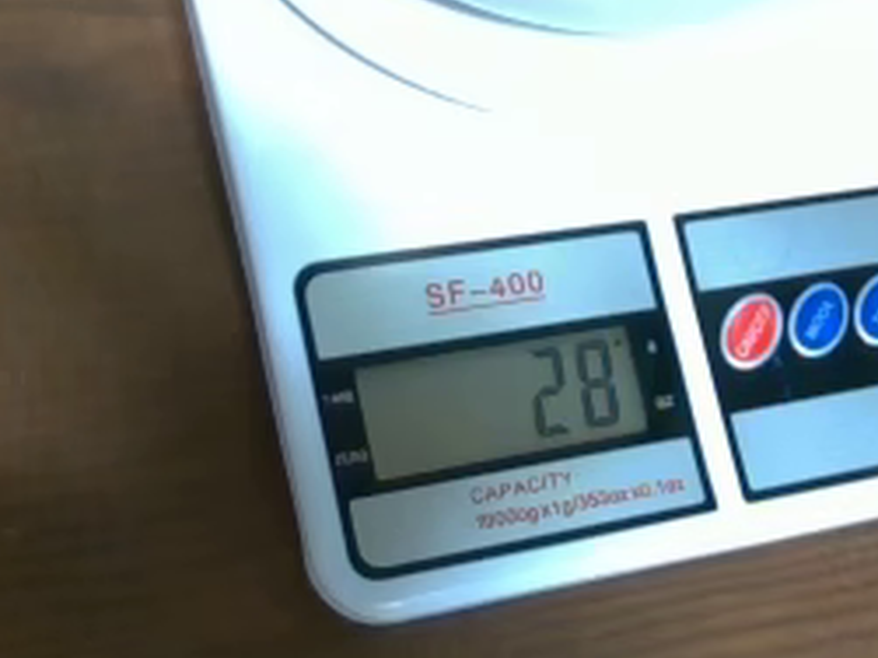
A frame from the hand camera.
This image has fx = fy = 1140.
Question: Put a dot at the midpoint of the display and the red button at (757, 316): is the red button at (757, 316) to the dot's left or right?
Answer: Right

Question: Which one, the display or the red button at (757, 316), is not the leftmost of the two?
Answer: The red button

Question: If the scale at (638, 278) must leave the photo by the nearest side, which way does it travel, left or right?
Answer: Right

